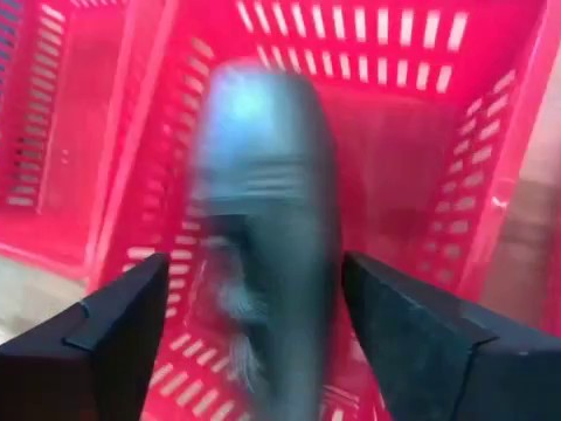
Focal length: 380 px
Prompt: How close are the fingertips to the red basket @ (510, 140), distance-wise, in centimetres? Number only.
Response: 7

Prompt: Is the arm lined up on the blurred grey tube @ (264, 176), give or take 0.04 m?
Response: Yes

